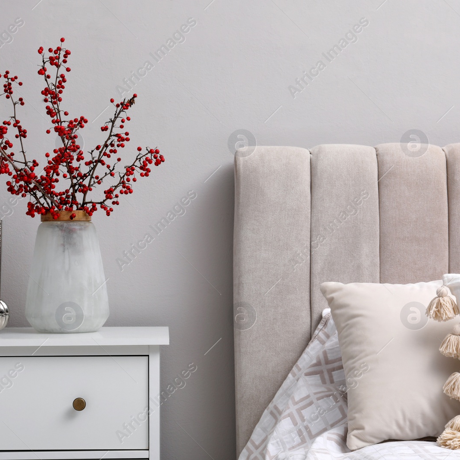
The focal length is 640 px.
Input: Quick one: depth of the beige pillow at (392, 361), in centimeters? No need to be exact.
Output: 128
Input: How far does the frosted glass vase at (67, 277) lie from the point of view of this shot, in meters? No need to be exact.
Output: 1.47
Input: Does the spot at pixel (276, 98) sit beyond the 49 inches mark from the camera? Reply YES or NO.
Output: YES
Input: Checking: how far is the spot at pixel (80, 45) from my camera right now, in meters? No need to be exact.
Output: 1.71
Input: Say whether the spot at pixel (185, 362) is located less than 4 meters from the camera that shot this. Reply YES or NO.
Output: YES
